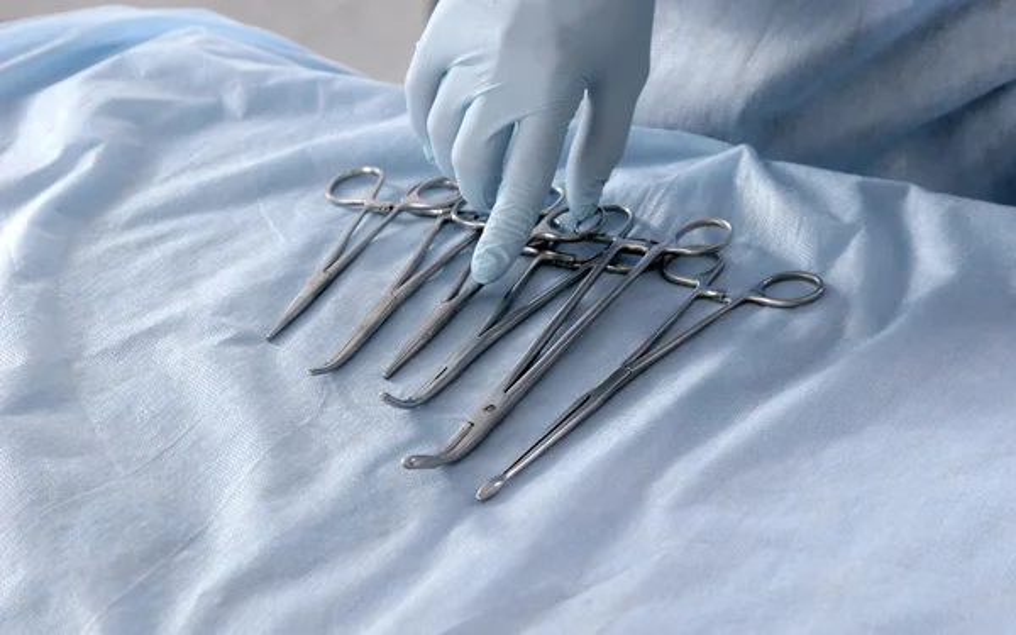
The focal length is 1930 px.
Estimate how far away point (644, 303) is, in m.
0.873
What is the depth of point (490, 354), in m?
0.845
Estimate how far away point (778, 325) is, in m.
0.847
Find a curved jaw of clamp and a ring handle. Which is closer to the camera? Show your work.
Curved jaw of clamp: at (447, 451), depth ≈ 77.3 cm
Ring handle: at (786, 278), depth ≈ 88.5 cm
Comparison: 77.3 < 88.5
Closer: curved jaw of clamp
